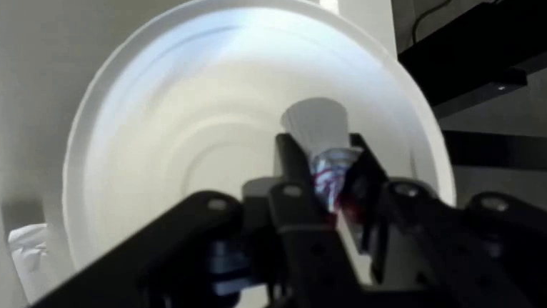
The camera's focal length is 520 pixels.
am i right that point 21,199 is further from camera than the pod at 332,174 yes
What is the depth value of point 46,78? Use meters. 0.225 m
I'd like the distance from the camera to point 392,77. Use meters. 0.231 m
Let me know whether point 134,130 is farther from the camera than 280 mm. no
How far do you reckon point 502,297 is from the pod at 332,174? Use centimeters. 6.8 cm
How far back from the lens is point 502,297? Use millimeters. 90 mm
